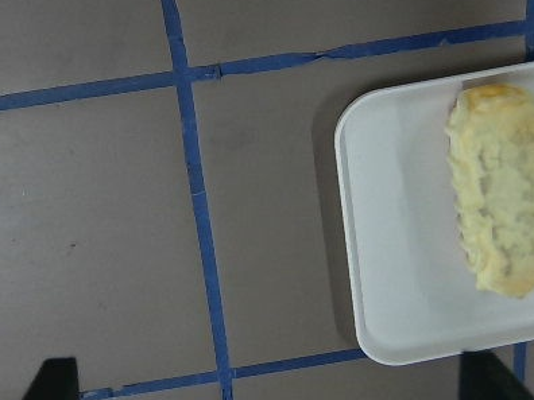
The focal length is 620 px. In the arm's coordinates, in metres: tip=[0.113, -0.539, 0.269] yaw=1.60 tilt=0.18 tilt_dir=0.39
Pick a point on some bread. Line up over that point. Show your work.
Bread: at (502, 127)
Spot straight below the gripper: (211, 126)
Gap right in the image ≈ 0.183 m
Gap up in the image ≈ 0.003 m
Image right, in the arm's axes = (cos(yaw), sin(yaw)) = (cos(1.60), sin(1.60)) = (-0.029, 1.000)
Image up, in the arm's axes = (-sin(yaw), cos(yaw)) = (-1.000, -0.029)
Move = gap right * image right + gap up * image up = 0.183 * (-0.029, 1.000) + 0.003 * (-1.000, -0.029) = (-0.008, 0.183) m
Goal = tip + move = (0.113, -0.539) + (-0.008, 0.183) = (0.105, -0.356) m
Distance to move = sqrt((-0.008)^2 + 0.183^2) = 0.183 m
Lined up before the move (within 0.02 m)? 0.183 >= 0.02, so no
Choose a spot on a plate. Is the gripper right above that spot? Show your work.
Plate: at (421, 309)
Spot straight below the gripper: (211, 126)
Gap right in the image ≈ 0.159 m
Gap up in the image ≈ -0.153 m
Image right, in the arm's axes = (cos(yaw), sin(yaw)) = (cos(1.60), sin(1.60)) = (-0.029, 1.000)
Image up, in the arm's axes = (-sin(yaw), cos(yaw)) = (-1.000, -0.029)
Move = gap right * image right + gap up * image up = 0.159 * (-0.029, 1.000) + (-0.153) * (-1.000, -0.029) = (0.148, 0.163) m
Goal = tip + move = (0.113, -0.539) + (0.148, 0.163) = (0.261, -0.376) m
Distance to move = sqrt(0.148^2 + 0.163^2) = 0.220 m
Lined up (within 0.02 m)? 0.220 >= 0.02, so no
